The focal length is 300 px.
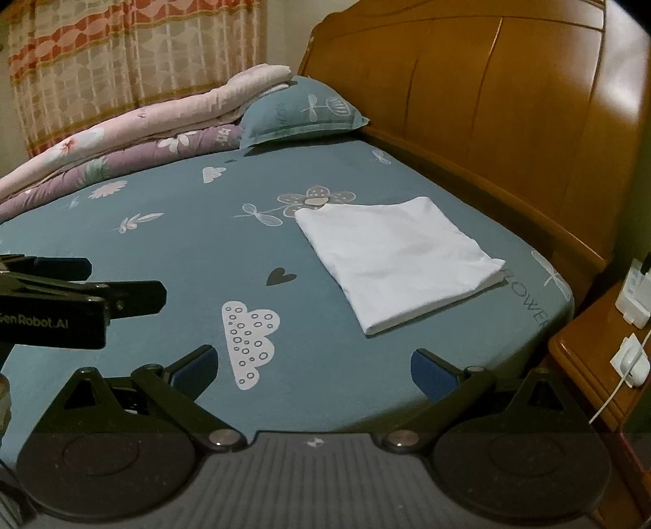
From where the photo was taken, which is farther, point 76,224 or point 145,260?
point 76,224

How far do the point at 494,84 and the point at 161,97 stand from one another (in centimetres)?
255.7

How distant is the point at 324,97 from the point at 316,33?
842 millimetres

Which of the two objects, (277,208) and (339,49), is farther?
(339,49)

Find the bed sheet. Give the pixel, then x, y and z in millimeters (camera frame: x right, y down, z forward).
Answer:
[171,261], at (-237, -28, 458)

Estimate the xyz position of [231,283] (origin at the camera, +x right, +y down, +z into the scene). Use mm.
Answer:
(-116, 7, 411)

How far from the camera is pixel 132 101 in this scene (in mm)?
1880

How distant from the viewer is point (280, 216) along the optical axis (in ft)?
1.808

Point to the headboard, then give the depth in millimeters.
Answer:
[509, 114], 428 millimeters

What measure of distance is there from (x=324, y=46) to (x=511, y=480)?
169.4cm

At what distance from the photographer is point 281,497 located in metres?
0.042

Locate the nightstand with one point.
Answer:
(590, 366)

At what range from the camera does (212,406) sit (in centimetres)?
26.0

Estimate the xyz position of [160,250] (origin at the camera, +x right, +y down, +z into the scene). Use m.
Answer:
(-0.274, -0.049, 0.483)

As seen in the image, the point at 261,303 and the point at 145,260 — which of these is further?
the point at 145,260

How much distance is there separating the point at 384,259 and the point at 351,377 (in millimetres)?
174

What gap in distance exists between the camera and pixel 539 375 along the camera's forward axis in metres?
0.072

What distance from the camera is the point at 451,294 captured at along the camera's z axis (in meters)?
0.336

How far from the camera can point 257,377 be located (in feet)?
0.966

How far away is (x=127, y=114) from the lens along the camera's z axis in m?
0.840
